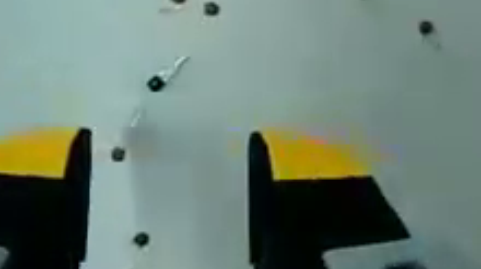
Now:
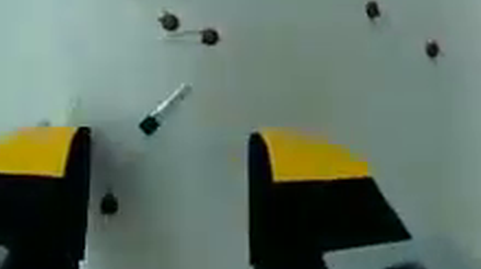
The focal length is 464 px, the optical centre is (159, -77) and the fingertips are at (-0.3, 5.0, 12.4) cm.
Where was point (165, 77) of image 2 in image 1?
[171, 47]
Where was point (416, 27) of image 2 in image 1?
[410, 6]
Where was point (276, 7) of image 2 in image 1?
out of view
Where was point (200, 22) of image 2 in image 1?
out of view
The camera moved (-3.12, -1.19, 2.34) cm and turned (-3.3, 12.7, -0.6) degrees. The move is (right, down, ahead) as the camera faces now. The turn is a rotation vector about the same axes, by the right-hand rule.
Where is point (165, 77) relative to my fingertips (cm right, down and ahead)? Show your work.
Same point in image 1: (171, 47)
Lens distortion: small
Without the rotation = (171, 47) rotated by (3.3, -12.7, 0.6) degrees = (66, 20)
Parallax in x = 66 - 165 = -99 px
Pixels from centre = 66 - 159 = -93 px
Depth = (focal length * move right - pixels from centre * move ahead) / parallax = (464 * (-3.12) - (-93) * 2.34) / (-99) = (-1447.68 - (-217.62)) / (-99) = -1230.06 / (-99) = 12.4 cm
Right of the camera ~ 0.2 cm
Down from the camera ~ 4.3 cm
From the fingertips = (right, down, depth) - fingertips = (0.2, 4.3, 12.4) - (-0.3, 5.0, 12.4) = (0.5, -0.7, 0.0) cm
If I closed now, would that point be between the fingertips? yes
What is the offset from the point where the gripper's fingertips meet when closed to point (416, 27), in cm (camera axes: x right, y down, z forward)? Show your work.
Same point in image 1: (410, 6)
Lens distortion: significant, but it mostly cancels in the depth
Without the rotation = (410, 6) rotated by (3.3, -12.7, 0.6) degrees = (287, -25)
Parallax in x = 287 - 416 = -129 px
Pixels from centre = 287 - 159 = 128 px
Depth = (focal length * move right - pixels from centre * move ahead) / parallax = (464 * (-3.12) - 128 * 2.34) / (-129) = (-1447.68 - 299.52) / (-129) = -1747.2 / (-129) = 13.5 cm
Right of the camera ~ 8.5 cm
Down from the camera ~ 3.5 cm
From the fingertips = (right, down, depth) - fingertips = (8.5, 3.5, 13.5) - (-0.3, 5.0, 12.4) = (8.8, -1.5, 1.1) cm
If I closed now, would that point be between the fingertips? no
